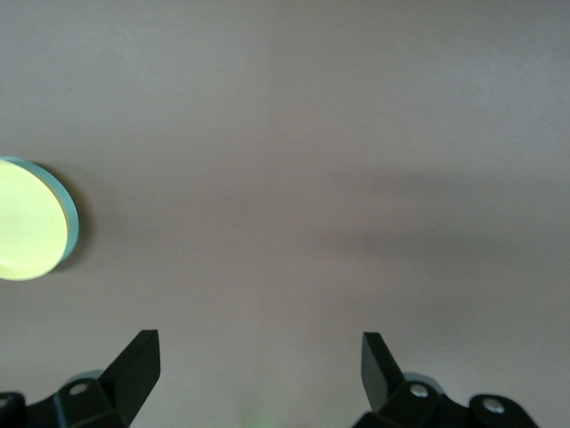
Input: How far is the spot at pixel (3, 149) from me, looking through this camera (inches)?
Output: 20.0
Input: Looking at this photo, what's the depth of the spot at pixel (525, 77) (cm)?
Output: 46.8
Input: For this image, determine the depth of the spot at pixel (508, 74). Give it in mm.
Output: 467
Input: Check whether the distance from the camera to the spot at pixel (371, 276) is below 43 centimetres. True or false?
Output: False.
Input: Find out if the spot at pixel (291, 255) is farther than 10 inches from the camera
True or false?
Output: True.
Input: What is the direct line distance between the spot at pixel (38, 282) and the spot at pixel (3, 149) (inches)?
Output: 8.7
